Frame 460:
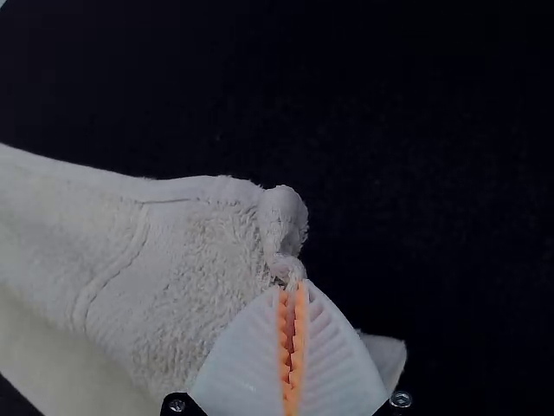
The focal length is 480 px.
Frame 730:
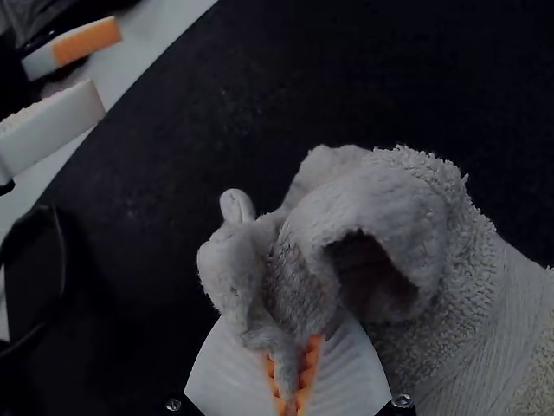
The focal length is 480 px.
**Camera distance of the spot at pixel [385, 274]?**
13.9cm

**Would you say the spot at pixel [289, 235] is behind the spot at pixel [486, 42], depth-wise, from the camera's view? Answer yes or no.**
No

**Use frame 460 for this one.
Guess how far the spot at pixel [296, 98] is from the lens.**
25.3cm

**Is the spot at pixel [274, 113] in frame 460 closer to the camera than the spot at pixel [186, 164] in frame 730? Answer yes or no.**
Yes

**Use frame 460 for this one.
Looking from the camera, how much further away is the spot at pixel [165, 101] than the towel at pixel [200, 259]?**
12.6cm

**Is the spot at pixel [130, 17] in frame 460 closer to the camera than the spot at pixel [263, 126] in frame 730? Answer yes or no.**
No

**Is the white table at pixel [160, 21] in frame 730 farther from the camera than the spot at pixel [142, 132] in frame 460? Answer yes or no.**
Yes

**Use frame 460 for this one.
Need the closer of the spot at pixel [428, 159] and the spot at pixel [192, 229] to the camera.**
The spot at pixel [192, 229]

